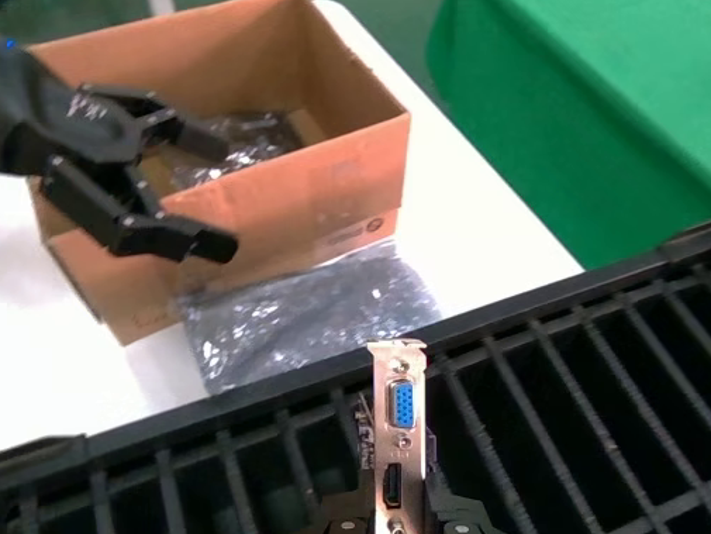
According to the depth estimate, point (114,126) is 13.9 inches from the camera.
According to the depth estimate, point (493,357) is 15.4 inches from the camera.
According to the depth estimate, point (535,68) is 37.0 inches from the camera.
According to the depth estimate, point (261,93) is 26.9 inches from the camera.
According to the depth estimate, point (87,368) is 20.5 inches from the camera.
